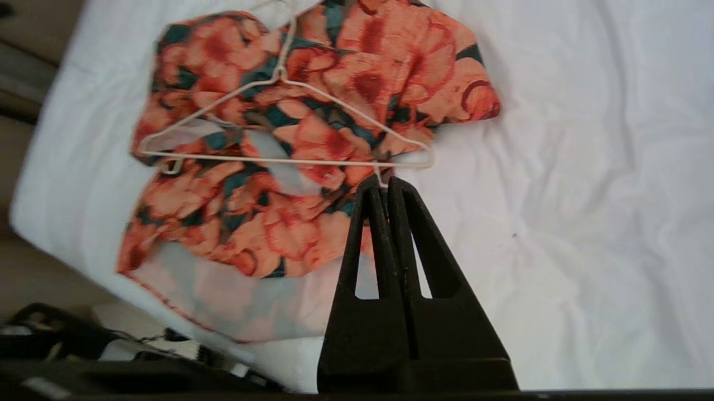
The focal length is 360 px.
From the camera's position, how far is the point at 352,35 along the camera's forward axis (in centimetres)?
43.1

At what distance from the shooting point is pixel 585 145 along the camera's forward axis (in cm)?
36.3

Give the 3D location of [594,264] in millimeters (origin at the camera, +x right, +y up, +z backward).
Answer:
(236, -64, -349)

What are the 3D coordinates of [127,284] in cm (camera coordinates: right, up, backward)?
(-35.4, -13.0, -54.7)

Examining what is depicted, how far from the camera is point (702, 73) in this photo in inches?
13.29

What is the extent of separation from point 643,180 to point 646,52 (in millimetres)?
133

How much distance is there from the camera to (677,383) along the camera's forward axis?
0.31 m

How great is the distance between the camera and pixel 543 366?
13.72 inches

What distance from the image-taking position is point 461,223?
40.0cm

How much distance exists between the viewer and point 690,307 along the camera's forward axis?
31.6 cm

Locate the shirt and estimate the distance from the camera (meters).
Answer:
(362, 61), 0.417 meters

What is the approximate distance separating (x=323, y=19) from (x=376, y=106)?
0.445 feet

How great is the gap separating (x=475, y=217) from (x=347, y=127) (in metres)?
0.18

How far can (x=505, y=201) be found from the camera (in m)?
0.39

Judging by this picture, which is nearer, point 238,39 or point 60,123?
point 238,39

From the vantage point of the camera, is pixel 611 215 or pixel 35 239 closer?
pixel 611 215

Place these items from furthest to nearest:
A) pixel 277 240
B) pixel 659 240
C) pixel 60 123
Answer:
pixel 60 123 > pixel 277 240 > pixel 659 240

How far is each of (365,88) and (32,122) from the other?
1.16 m
